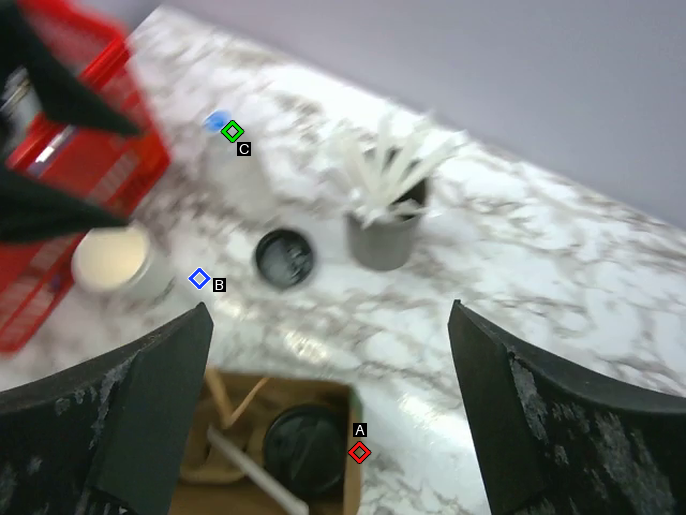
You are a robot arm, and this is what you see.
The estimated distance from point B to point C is 24.5 cm.
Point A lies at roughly 30.2 cm from the camera.
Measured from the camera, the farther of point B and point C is point B.
